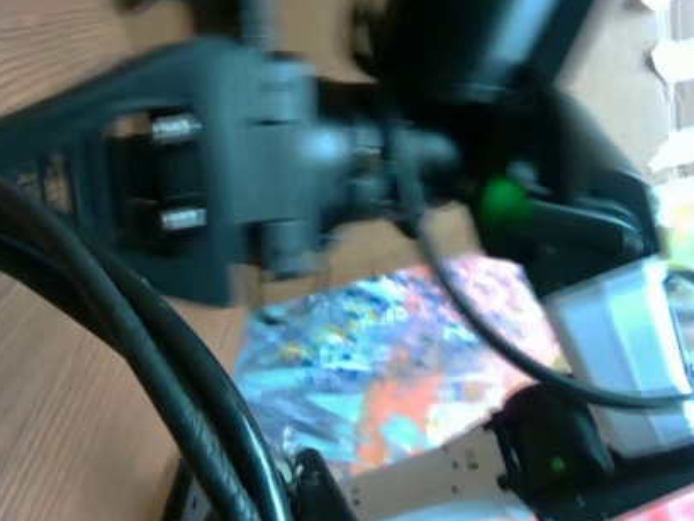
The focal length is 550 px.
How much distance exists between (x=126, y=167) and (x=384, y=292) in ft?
3.069

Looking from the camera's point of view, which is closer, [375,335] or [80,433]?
[80,433]

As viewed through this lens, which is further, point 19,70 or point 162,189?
point 19,70

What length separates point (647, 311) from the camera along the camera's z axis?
0.289 metres

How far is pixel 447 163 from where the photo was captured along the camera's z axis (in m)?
0.229

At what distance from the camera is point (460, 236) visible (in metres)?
1.003

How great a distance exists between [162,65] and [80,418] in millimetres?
452

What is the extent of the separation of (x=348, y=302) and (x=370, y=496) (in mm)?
636

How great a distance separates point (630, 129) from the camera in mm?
930

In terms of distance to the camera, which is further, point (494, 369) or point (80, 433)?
point (494, 369)

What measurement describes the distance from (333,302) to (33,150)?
0.962 m

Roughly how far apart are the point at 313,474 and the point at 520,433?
374 millimetres

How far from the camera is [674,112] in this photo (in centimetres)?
92.1

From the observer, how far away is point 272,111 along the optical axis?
0.482ft

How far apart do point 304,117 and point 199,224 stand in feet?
0.143

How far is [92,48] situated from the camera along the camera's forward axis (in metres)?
0.700

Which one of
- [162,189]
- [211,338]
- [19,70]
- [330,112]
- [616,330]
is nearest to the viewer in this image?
[162,189]

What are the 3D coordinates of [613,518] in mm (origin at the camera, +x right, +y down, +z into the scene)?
(179, 175, 386)

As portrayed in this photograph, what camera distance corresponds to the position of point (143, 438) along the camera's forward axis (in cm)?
56.8

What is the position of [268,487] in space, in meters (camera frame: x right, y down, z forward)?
(-0.009, 0.027, 0.064)

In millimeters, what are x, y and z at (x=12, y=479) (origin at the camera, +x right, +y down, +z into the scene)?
(-253, 166, 386)

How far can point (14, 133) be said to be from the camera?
0.375ft

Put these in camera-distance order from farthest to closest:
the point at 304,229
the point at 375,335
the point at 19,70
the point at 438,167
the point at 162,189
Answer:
the point at 375,335, the point at 19,70, the point at 438,167, the point at 304,229, the point at 162,189
